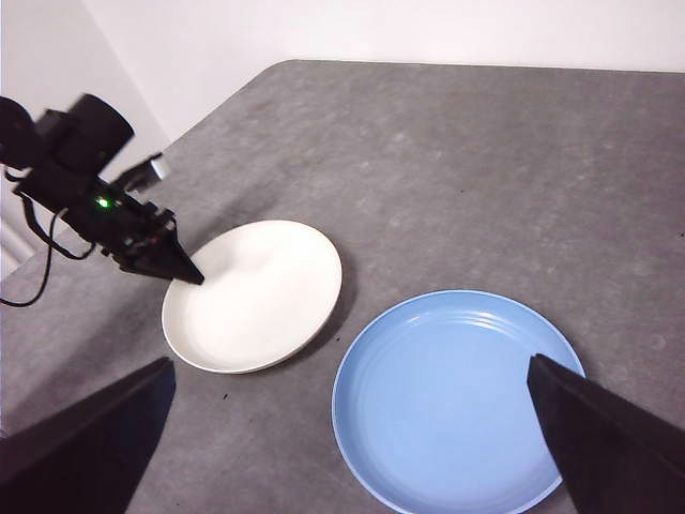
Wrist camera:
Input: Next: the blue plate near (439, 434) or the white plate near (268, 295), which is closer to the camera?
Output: The blue plate
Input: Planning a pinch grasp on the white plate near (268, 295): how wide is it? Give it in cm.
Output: 20.2cm
